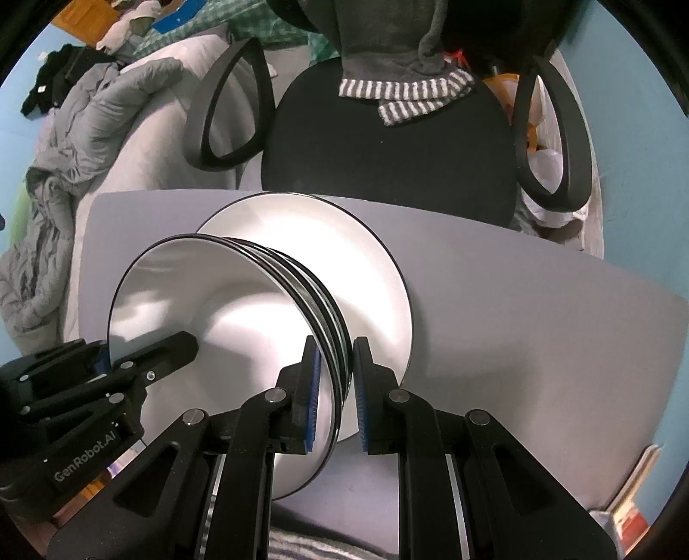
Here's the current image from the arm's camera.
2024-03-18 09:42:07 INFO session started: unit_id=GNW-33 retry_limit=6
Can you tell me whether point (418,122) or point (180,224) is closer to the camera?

Point (180,224).

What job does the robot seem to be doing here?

Stacking or unstacking dishes.

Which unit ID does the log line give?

The log line gives the unit ID as GNW-33.

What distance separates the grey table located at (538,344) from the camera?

Approximately 16.4 cm.

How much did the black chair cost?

I can't tell the chair's price from a photo.

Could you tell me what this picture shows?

Black robot grippers hold dark-rimmed white dishes over a grey table, with a black chair and a bed with rumpled grey bedding behind it.

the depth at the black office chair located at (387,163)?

Approximately 41.4 cm.

